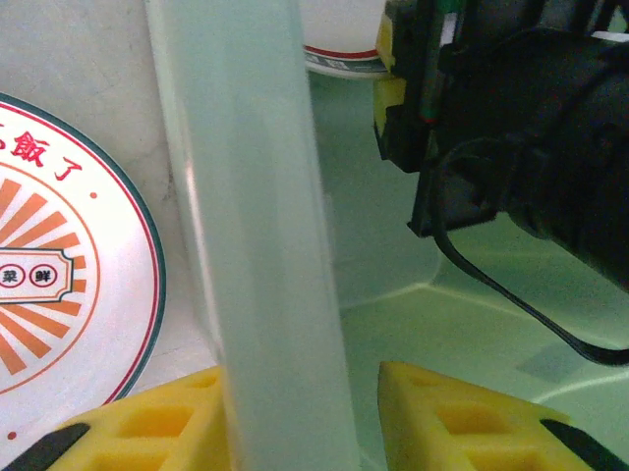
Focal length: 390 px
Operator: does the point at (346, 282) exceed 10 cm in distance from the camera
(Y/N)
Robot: Y
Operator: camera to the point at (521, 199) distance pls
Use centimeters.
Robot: 11.2 cm
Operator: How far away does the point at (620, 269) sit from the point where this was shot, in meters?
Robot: 0.089 m
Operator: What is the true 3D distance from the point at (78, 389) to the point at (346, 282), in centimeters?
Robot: 16.8 cm
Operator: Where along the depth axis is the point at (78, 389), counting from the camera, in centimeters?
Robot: 19.6 cm
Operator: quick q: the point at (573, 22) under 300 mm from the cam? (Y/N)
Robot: Y
